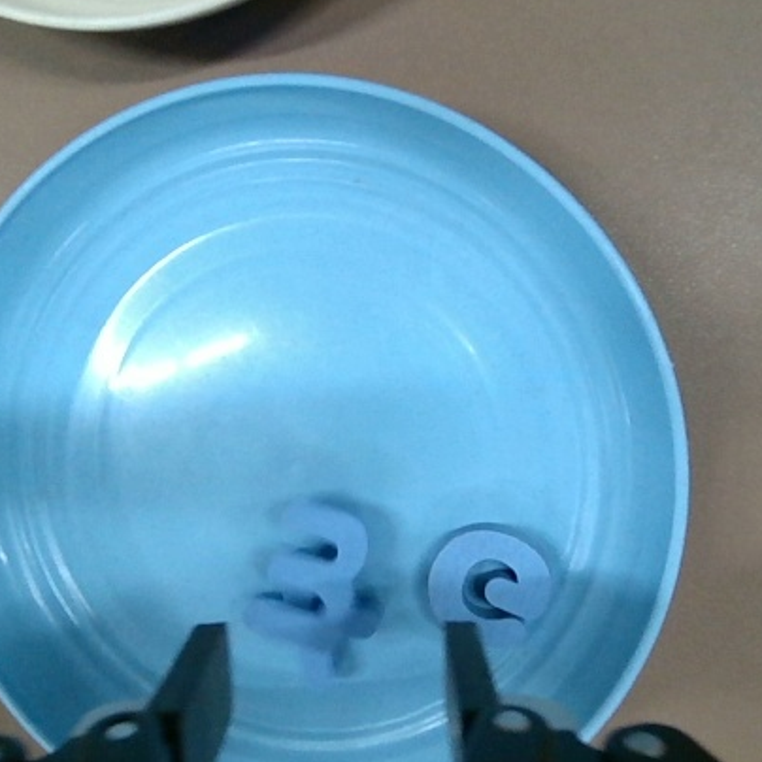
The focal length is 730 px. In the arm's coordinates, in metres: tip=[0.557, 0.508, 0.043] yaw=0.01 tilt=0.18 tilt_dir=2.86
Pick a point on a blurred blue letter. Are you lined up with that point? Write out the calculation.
Blurred blue letter: pixel (314, 587)
Going straight down, the gripper lands at: (366, 598)
Offset right in the image: about -0.014 m
Offset up in the image: about 0.003 m
Image right, in the arm's axes = (cos(yaw), sin(yaw)) = (cos(0.01), sin(0.01)) = (1.000, 0.010)
Image up, in the arm's axes = (-sin(yaw), cos(yaw)) = (-0.010, 1.000)
Move = offset right * image right + offset up * image up = -0.014 * (1.000, 0.010) + 0.003 * (-0.010, 1.000) = (-0.014, 0.003) m
Target = tip + move = (0.557, 0.508) + (-0.014, 0.003) = (0.543, 0.511) m
Distance to move = sqrt((-0.014)^2 + 0.003^2) = 0.014 m
Lined up (within 0.02 m)? 0.014 < 0.02, so yes
